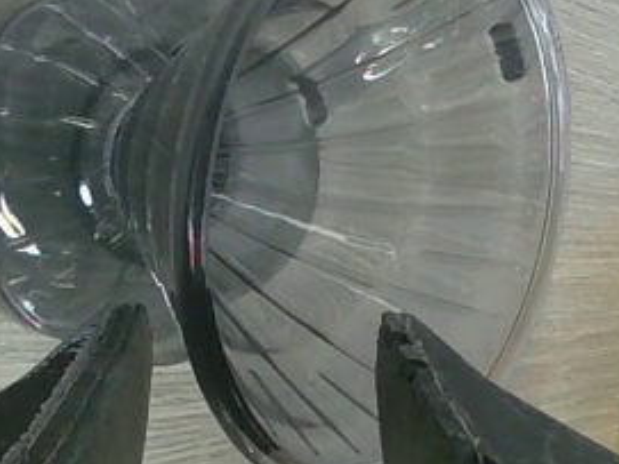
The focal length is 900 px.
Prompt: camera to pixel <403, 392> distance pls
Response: The camera is 118 millimeters from pixel <403, 392>.

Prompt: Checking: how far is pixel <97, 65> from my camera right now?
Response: It's roughly 198 millimeters from the lens.

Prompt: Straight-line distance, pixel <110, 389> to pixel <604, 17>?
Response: ~320 millimeters

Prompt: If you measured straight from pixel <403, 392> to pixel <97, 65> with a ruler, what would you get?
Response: My estimate is 115 millimeters.

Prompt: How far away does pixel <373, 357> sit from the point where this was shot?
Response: 188 millimeters.

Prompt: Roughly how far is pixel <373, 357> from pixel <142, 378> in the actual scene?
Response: That's roughly 64 millimeters.

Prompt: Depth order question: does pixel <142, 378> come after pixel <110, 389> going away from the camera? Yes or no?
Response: Yes

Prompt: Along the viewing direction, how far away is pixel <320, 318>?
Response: Roughly 193 millimeters.

